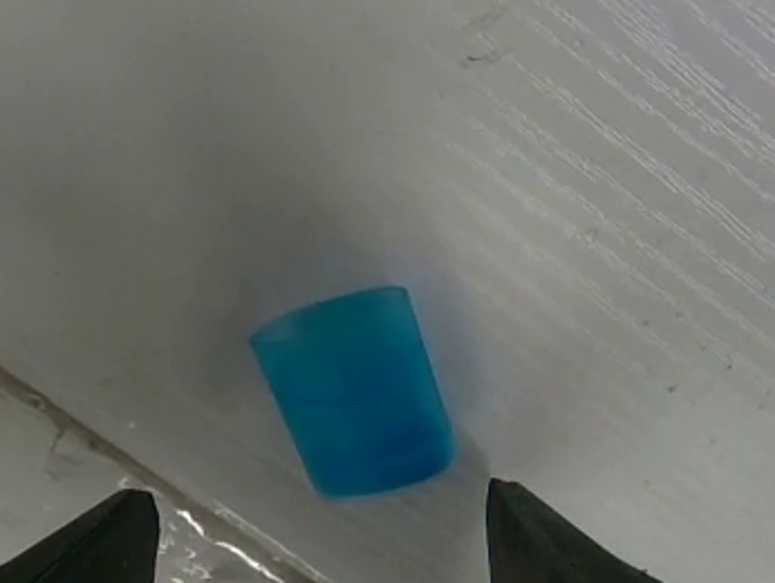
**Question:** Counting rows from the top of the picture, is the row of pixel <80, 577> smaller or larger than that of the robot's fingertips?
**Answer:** larger

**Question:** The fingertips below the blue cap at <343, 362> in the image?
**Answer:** yes

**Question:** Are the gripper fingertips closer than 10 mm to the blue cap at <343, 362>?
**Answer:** no

